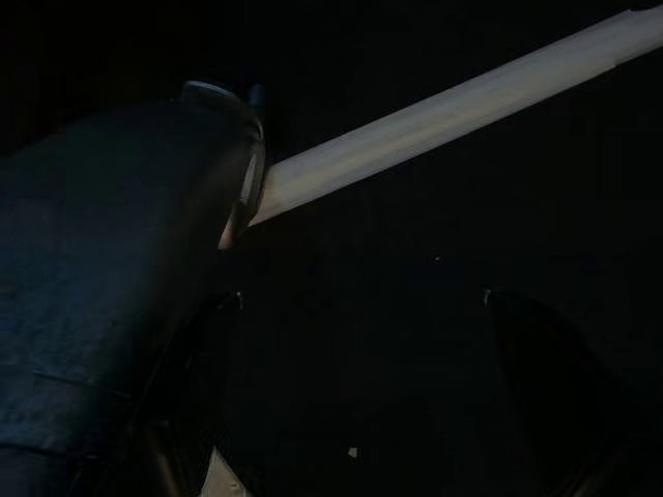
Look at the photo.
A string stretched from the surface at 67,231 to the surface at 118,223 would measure 0.9 centimetres.
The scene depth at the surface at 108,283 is 7.7 centimetres.
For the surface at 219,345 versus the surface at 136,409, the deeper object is the surface at 219,345.
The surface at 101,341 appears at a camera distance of 7.0 centimetres.
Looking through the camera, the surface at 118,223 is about 8.6 centimetres away.
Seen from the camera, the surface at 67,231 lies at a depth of 8.2 centimetres.
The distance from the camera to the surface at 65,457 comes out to 5.9 centimetres.
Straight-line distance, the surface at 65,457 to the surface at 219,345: 3.4 centimetres.
